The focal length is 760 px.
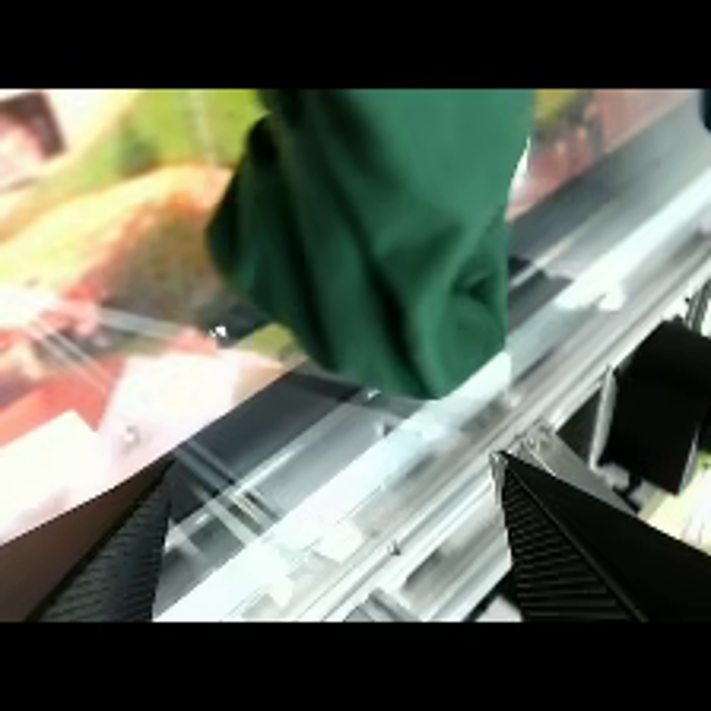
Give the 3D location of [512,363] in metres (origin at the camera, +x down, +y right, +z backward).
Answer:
(-0.003, 0.123, -0.518)

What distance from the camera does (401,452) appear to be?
1.504 ft

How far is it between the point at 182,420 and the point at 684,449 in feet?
1.528

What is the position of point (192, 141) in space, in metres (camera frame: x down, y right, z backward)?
(-0.078, -0.048, -0.262)

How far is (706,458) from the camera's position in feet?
2.175

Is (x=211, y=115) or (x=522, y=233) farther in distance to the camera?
(x=522, y=233)

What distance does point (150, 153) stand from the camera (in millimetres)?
253

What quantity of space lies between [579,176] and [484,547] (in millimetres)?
305

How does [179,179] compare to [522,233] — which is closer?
[179,179]

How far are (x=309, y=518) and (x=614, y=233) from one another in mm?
325

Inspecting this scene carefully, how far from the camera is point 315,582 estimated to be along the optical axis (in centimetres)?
44.7

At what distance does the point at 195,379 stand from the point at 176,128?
109 mm

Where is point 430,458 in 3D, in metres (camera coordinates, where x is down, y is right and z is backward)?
(0.060, 0.065, -0.502)

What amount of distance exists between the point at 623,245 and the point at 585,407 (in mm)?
135

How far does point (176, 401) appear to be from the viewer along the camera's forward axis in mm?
321

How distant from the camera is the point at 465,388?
1.580ft

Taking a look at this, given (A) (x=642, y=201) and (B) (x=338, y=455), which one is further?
(A) (x=642, y=201)

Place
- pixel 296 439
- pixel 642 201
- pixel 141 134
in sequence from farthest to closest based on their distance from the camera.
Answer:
pixel 642 201, pixel 296 439, pixel 141 134

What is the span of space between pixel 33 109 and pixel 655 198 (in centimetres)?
51.1

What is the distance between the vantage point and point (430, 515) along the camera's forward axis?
514 mm

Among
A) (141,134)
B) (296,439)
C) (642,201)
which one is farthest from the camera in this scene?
(642,201)

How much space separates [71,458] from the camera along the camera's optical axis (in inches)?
11.51

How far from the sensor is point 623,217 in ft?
1.872
